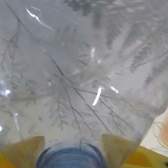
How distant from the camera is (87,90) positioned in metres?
0.120

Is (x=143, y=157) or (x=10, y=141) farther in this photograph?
(x=10, y=141)

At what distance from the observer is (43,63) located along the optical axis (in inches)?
4.18

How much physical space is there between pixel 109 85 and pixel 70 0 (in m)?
0.061

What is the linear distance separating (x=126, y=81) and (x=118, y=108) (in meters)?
0.021

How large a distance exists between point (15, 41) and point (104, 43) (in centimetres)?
5.5

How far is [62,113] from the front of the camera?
119 millimetres

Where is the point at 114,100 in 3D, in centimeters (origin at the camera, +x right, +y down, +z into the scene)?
(2.2, 1.2, 12.9)

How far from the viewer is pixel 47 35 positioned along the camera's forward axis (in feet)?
0.335

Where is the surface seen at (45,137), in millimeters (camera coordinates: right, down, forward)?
(-27, 38, 121)

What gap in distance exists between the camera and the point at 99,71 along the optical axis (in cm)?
11.9

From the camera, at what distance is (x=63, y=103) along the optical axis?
0.386 ft

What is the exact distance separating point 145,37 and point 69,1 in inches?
2.24

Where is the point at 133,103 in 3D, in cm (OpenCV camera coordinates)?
(3.7, 1.5, 13.5)

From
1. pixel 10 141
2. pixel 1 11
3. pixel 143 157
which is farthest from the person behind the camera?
pixel 10 141

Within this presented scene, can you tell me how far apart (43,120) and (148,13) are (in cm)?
10.0

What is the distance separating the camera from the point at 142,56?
0.125 m

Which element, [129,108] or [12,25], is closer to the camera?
[12,25]

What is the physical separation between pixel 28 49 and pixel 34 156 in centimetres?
6.0

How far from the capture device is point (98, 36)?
4.41 inches

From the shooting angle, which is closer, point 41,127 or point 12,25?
point 12,25

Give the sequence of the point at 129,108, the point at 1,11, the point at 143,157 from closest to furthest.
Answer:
the point at 143,157 < the point at 1,11 < the point at 129,108

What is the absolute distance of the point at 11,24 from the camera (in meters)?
0.095
